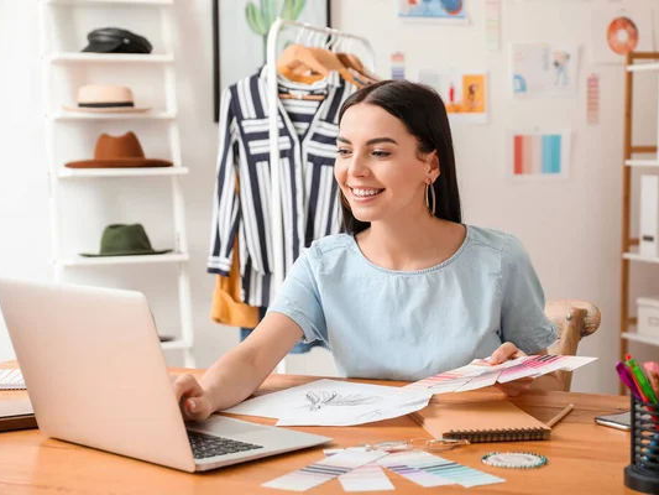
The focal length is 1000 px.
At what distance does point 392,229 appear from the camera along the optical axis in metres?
1.89

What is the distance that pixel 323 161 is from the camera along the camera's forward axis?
314cm

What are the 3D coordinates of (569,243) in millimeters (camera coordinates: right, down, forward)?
(1042, -19, 4323)

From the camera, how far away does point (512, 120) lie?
4.16 meters

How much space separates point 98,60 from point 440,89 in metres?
1.40

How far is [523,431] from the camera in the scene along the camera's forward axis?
1384 millimetres

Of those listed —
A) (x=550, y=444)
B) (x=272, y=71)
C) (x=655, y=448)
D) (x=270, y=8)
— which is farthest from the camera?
(x=270, y=8)

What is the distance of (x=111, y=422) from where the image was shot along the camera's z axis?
4.40ft

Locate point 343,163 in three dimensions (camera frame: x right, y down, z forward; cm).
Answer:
(3, -15, 184)

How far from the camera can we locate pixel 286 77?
11.0ft

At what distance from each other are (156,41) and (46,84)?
46cm

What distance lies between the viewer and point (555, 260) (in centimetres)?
430

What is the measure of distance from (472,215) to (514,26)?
0.80 meters

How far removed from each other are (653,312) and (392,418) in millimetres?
2900

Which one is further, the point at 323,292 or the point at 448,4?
the point at 448,4

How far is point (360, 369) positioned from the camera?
1.84 metres

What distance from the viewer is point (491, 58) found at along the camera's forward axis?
410cm

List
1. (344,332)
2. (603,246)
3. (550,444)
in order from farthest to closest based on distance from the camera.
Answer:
1. (603,246)
2. (344,332)
3. (550,444)

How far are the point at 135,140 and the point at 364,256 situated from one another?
5.68 ft

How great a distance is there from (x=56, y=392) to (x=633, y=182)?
349cm

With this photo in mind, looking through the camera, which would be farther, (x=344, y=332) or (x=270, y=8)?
(x=270, y=8)

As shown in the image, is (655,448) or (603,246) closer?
(655,448)

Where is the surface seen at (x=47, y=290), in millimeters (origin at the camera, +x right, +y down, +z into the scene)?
(-384, 58, 1361)
